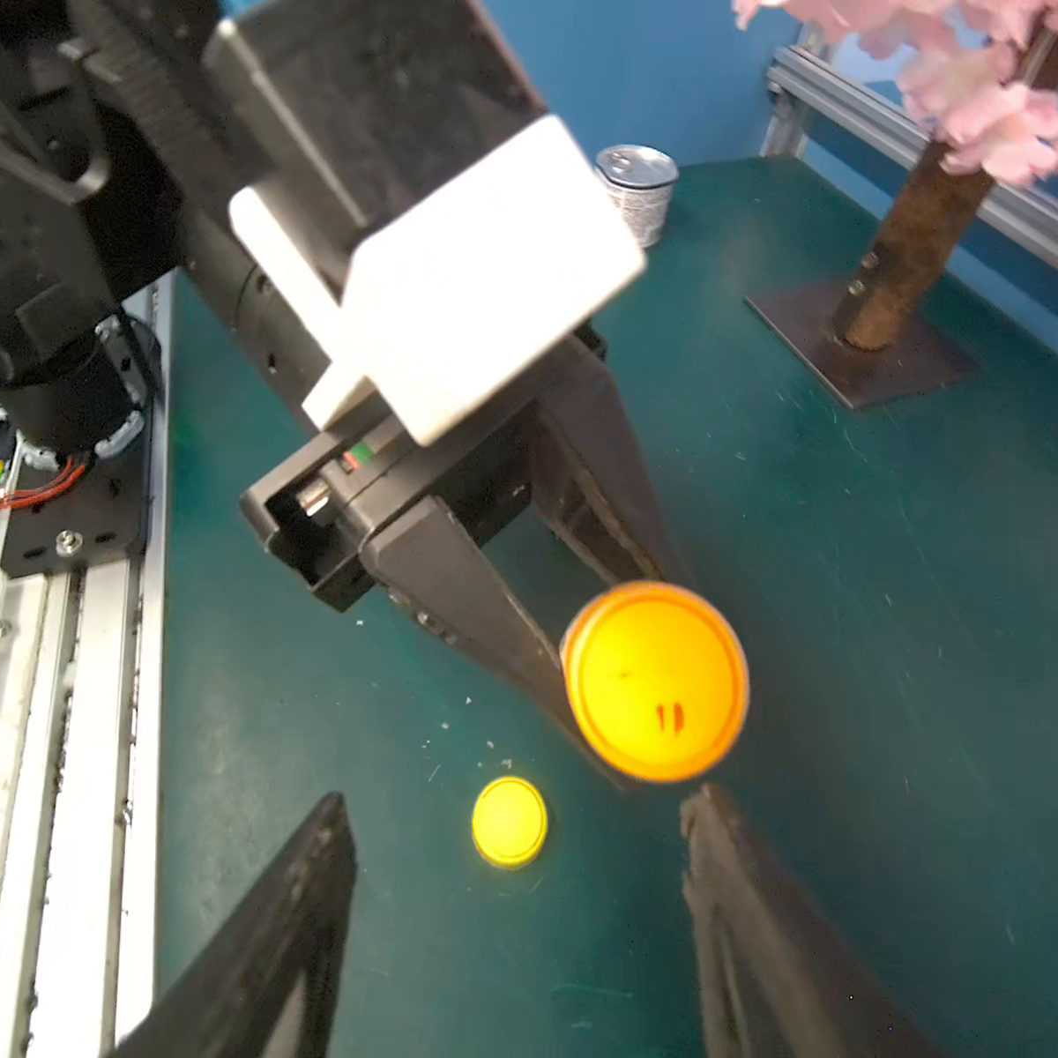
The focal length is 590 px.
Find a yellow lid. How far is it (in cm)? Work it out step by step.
Position in the image: (651, 651)
Opposite edges: (573, 707), (742, 653)
Size in the image = sqrt((742 - 573)^2 + (707 - 653)^2) = 177 px
Actual size ≈ 3.5 cm
Distance = focal length * actual size / size in the image = 590 * 3.5 / 177 = 11.7 cm
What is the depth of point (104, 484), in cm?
36.8
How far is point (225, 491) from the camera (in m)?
0.382
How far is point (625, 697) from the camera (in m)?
0.114
